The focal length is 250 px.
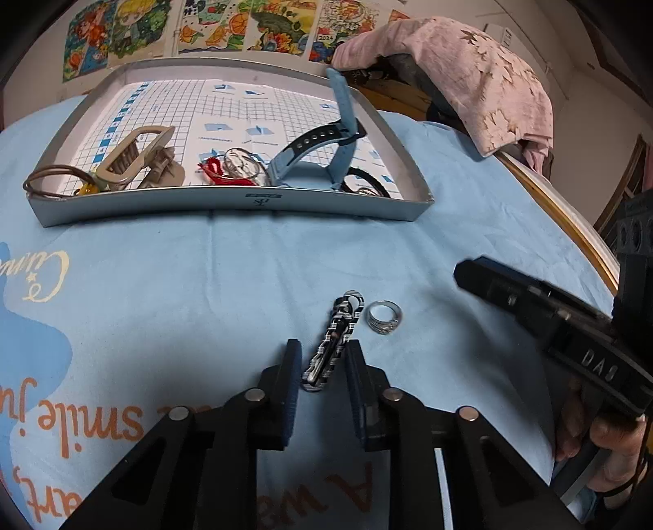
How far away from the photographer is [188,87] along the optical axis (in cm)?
20.0

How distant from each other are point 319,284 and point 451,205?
197mm

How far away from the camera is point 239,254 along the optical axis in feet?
0.459

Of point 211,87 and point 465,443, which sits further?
point 211,87

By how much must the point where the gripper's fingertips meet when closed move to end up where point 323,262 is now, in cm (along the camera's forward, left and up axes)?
(2.3, -0.1, 4.8)

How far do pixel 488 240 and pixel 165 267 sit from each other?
26.0 centimetres

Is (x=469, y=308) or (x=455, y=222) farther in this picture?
(x=455, y=222)

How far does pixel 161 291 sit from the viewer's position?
109 millimetres

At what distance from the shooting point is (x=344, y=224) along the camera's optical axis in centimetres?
19.1

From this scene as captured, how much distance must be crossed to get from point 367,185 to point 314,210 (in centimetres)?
8.6

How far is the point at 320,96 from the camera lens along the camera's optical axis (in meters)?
0.299

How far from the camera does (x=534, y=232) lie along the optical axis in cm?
23.8

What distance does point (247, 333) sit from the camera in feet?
0.358

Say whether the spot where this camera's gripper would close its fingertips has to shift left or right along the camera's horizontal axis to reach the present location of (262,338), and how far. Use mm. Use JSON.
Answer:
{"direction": "left", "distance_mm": 27}

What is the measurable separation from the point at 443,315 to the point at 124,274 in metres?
0.189

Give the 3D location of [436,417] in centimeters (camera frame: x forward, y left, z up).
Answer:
(7.0, -3.8, -4.5)

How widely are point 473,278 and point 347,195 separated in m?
0.104

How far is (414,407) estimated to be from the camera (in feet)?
0.234

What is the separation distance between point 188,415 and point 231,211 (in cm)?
13.4

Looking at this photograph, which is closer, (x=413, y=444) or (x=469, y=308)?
(x=413, y=444)

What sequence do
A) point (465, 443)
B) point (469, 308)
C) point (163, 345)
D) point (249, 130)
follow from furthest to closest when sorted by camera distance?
point (249, 130), point (469, 308), point (163, 345), point (465, 443)

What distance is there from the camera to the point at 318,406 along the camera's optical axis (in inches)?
3.94

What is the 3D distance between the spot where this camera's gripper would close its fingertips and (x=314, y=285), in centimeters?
3.5

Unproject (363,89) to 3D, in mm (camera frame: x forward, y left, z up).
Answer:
(737, -157, 744)

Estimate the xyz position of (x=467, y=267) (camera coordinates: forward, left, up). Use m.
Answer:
(0.123, -0.080, 0.009)

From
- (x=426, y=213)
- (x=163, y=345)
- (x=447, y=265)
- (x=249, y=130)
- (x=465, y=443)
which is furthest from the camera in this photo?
(x=426, y=213)

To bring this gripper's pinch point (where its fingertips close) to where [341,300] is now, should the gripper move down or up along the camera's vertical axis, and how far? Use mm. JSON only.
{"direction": "up", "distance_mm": 26}
